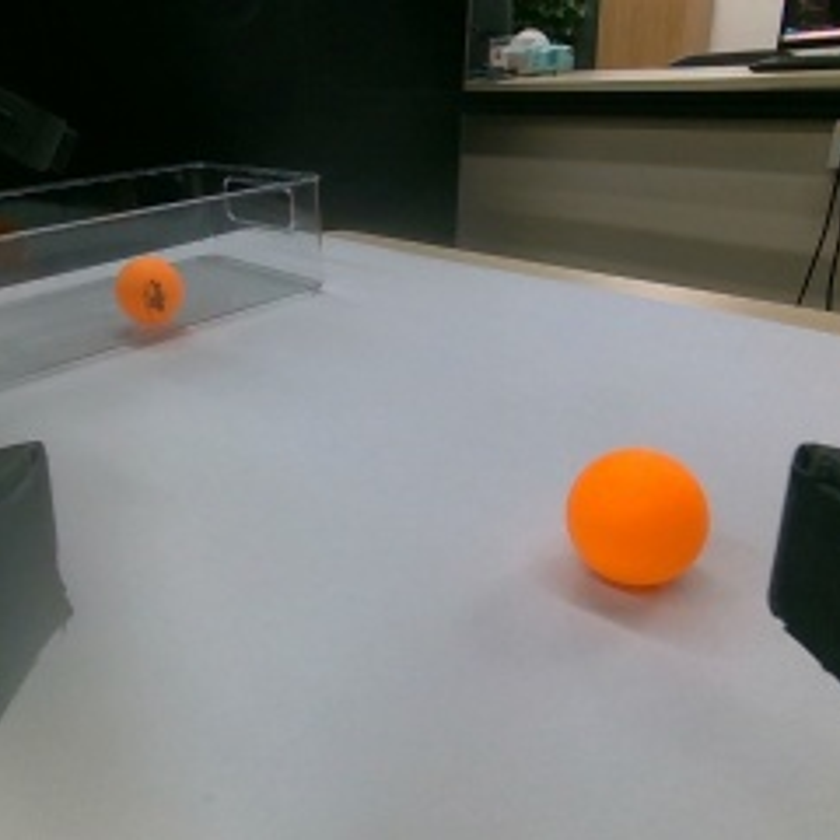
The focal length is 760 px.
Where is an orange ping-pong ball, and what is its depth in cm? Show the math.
Pixel: (638, 498)
Edges: (568, 518), (708, 518)
Apparent span = 708 − 568 = 140 px
True span ≈ 3.7 cm
Depth = focal length × true span / apparent span = 760 × 3.7 / 140 = 20.1 cm
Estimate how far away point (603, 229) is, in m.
1.630
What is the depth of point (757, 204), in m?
1.389
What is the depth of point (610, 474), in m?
0.216
